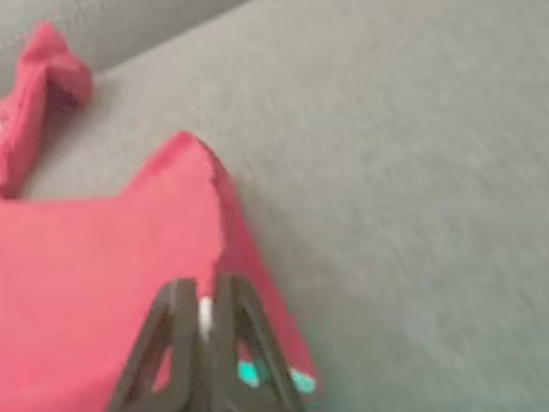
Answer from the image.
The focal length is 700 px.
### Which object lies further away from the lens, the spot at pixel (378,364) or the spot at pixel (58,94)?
The spot at pixel (58,94).

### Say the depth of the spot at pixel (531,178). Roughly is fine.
19 centimeters.

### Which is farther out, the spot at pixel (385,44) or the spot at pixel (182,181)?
The spot at pixel (385,44).

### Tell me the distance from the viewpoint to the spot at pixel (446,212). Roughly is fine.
19 centimeters.

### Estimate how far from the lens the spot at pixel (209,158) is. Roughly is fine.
20 centimeters.

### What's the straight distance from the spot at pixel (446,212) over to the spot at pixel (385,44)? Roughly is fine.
9 centimeters.

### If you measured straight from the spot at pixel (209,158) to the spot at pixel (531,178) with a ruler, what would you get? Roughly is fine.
8 centimeters.

